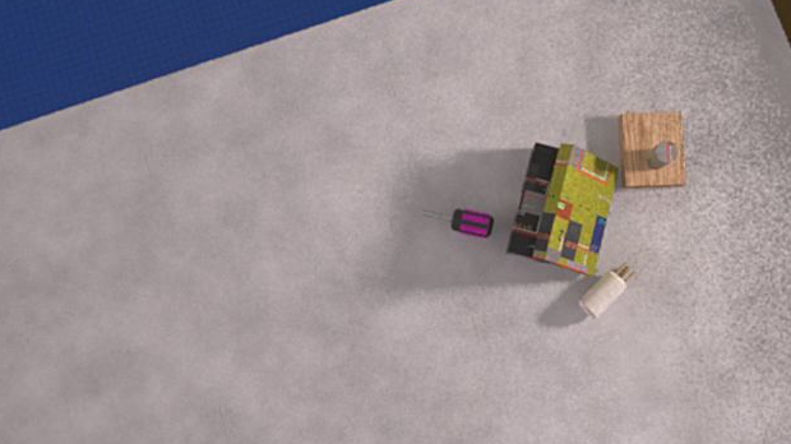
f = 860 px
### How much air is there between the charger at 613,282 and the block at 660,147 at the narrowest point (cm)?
7.8

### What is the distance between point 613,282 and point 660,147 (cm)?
14.6

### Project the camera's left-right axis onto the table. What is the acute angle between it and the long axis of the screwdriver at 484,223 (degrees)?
12

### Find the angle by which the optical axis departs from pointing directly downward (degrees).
6

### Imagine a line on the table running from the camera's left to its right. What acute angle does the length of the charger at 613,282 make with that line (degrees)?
44

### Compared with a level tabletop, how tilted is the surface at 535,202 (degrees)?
0

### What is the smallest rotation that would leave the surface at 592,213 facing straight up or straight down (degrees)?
47

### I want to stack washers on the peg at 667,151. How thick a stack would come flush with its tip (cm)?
5.1

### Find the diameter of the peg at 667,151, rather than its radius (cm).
2.2

